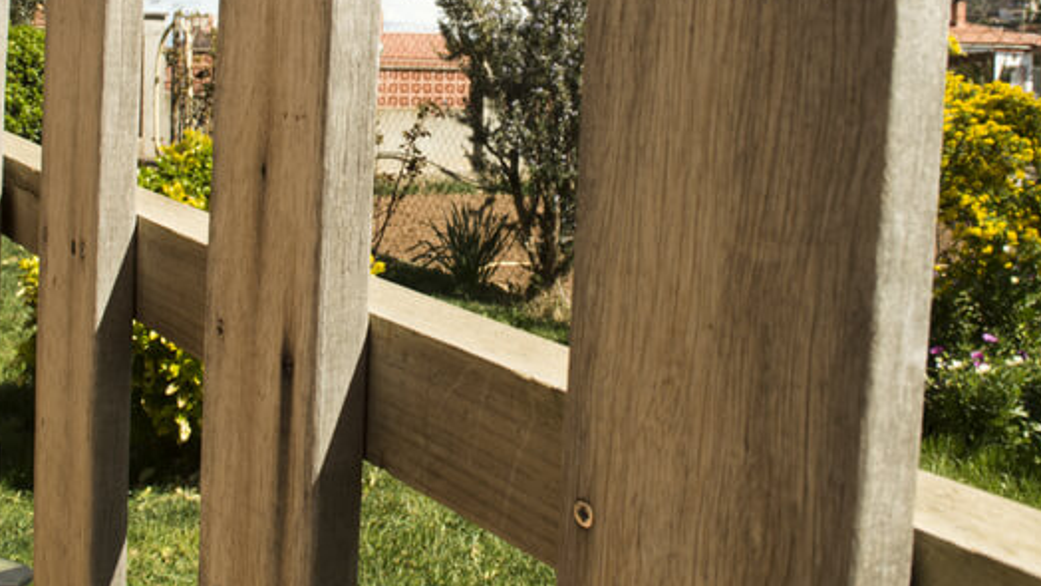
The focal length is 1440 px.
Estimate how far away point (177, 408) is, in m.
4.685
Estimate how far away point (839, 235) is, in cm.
176.3
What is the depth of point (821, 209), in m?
1.769
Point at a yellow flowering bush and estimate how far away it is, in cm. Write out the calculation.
Position in the image: (149, 348)
Edges: (146, 471), (185, 134)
Apparent span = sqrt((185 - 146)^2 + (471 - 134)^2) = 339 px
True span ≈ 112.1 cm
Depth = focal length * true span / apparent span = 1440 * 112.1 / 339 = 476.2 cm
